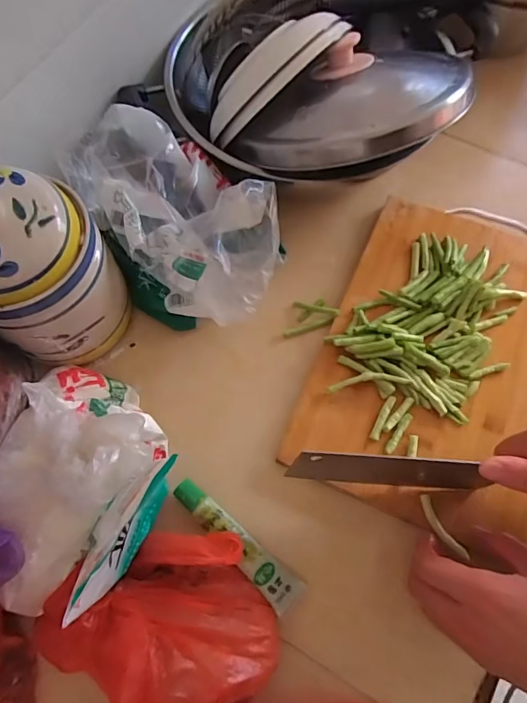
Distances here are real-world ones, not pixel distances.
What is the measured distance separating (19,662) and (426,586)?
1.100 feet

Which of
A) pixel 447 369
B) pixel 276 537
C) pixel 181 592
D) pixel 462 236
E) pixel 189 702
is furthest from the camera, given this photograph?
pixel 462 236

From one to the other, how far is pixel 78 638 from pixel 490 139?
68.7 centimetres

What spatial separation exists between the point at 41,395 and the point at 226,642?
0.844ft

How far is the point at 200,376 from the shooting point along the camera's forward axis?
1.509ft

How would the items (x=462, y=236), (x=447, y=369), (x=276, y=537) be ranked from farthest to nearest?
(x=462, y=236), (x=447, y=369), (x=276, y=537)

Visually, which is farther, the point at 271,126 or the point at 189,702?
the point at 271,126

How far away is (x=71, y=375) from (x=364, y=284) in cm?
31.5

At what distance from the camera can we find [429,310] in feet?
1.52

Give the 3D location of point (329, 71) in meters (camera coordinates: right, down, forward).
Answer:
(0.064, -0.273, 0.457)

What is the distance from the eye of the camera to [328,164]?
41.2cm

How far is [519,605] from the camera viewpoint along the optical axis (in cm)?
29.6

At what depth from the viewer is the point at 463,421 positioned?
42.6 cm

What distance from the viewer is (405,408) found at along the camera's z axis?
43.0cm

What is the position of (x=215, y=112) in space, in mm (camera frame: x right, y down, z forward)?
(-52, -256, 495)

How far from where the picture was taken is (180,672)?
32.2 cm

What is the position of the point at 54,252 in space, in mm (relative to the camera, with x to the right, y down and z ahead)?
(-162, -76, 347)

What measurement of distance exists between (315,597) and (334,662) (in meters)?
0.05

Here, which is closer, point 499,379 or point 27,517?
point 27,517

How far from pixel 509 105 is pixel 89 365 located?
0.61 m

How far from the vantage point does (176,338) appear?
1.571 feet

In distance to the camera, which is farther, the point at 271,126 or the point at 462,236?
the point at 462,236

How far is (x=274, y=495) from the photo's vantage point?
1.368 ft
